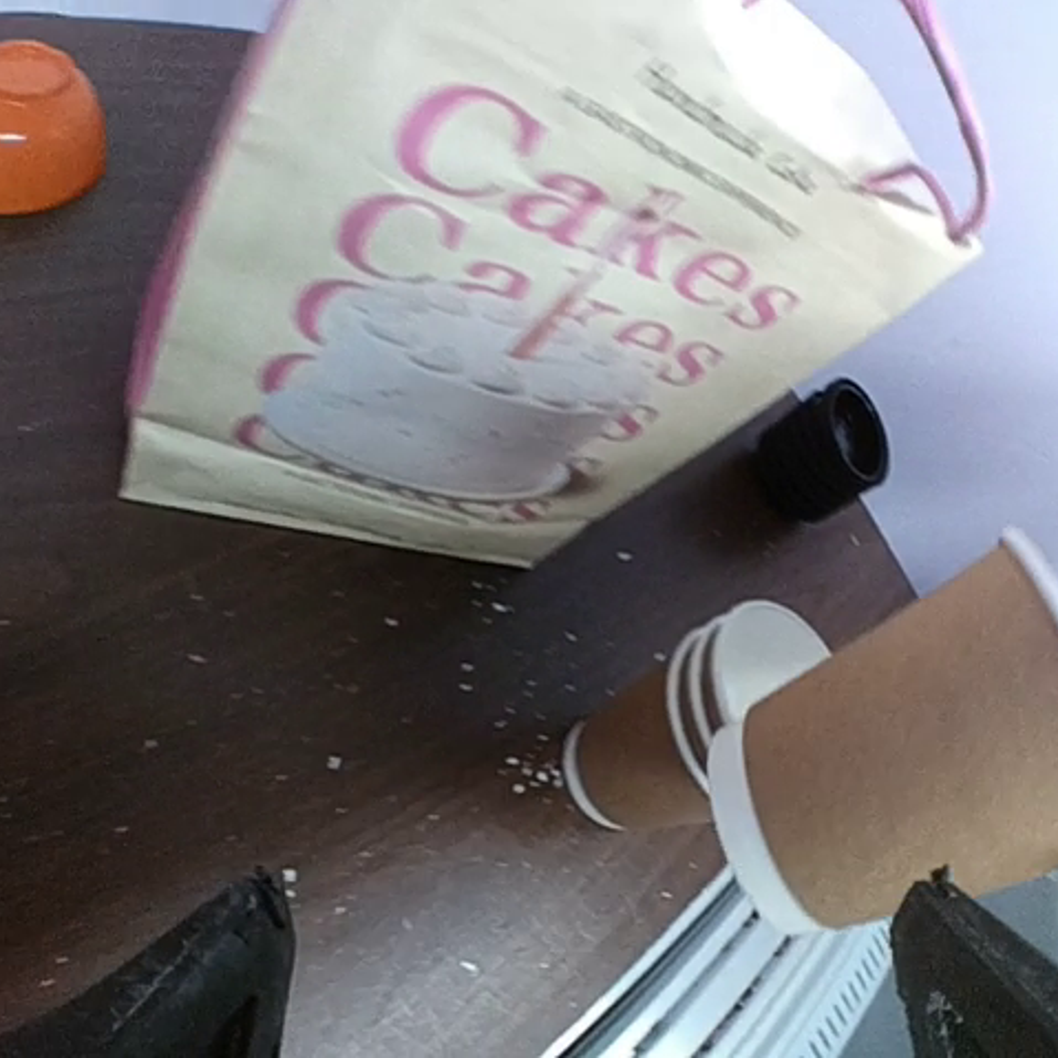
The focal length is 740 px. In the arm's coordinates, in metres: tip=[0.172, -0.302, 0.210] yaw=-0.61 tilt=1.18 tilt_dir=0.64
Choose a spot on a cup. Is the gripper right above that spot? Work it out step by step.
Cup: at (959, 738)
Spot straight below the gripper: (257, 957)
Offset right in the image ≈ 0.071 m
Offset up in the image ≈ 0.036 m
Image right, in the arm's axes = (cos(yaw), sin(yaw)) = (cos(-0.61), sin(-0.61)) = (0.820, -0.573)
Image up, in the arm's axes = (-sin(yaw), cos(yaw)) = (0.573, 0.820)
Move = offset right × image right + offset up × image up = 0.071 × (0.820, -0.573) + 0.036 × (0.573, 0.820) = (0.079, -0.011) m
New position = tip + move = (0.172, -0.302) + (0.079, -0.011) = (0.251, -0.313) m
Length of the move = √(0.079² + (-0.011)²) = 0.080 m
Lined up (within 0.02 m)? 0.080 ≥ 0.02, so no
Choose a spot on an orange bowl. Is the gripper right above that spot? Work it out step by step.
Orange bowl: at (14, 124)
Spot straight below the gripper: (257, 957)
Offset right in the image ≈ -0.248 m
Offset up in the image ≈ 0.300 m
Image right, in the arm's axes = (cos(yaw), sin(yaw)) = (cos(-0.61), sin(-0.61)) = (0.820, -0.573)
Image up, in the arm's axes = (-sin(yaw), cos(yaw)) = (0.573, 0.820)
Move = offset right × image right + offset up × image up = -0.248 × (0.820, -0.573) + 0.300 × (0.573, 0.820) = (-0.031, 0.388) m
New position = tip + move = (0.172, -0.302) + (-0.031, 0.388) = (0.141, 0.086) m
Length of the move = √((-0.031)² + 0.388²) = 0.389 m
Lined up (within 0.02 m)? 0.389 ≥ 0.02, so no
